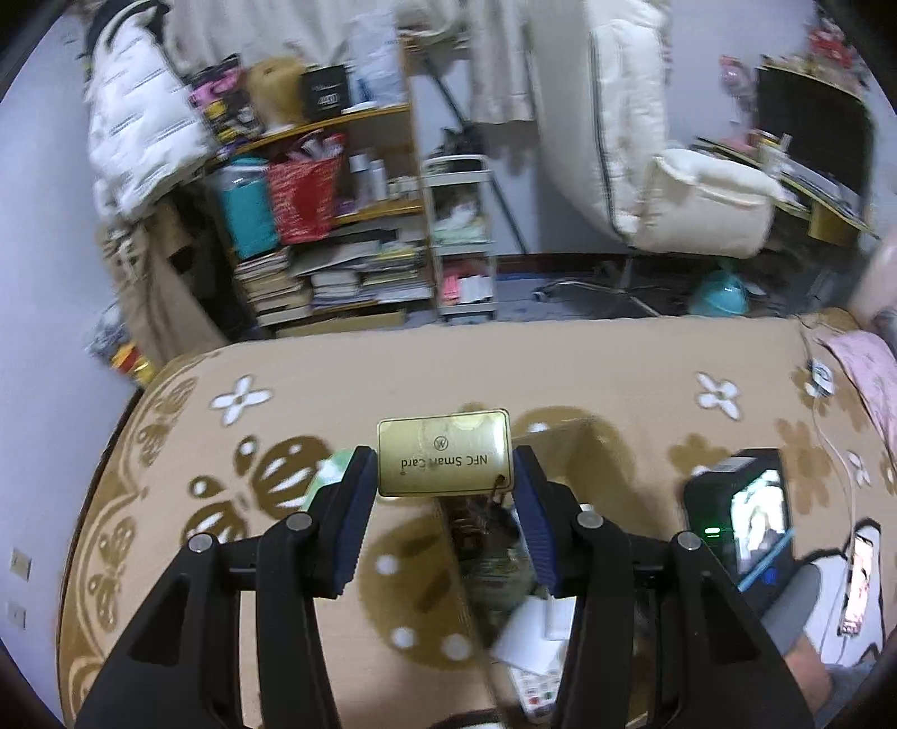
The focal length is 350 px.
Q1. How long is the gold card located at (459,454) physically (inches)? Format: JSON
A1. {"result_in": 1.8}

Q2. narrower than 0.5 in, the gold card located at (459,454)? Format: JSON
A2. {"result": false}

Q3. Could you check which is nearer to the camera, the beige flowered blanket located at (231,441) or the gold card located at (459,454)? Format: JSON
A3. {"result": "gold card"}

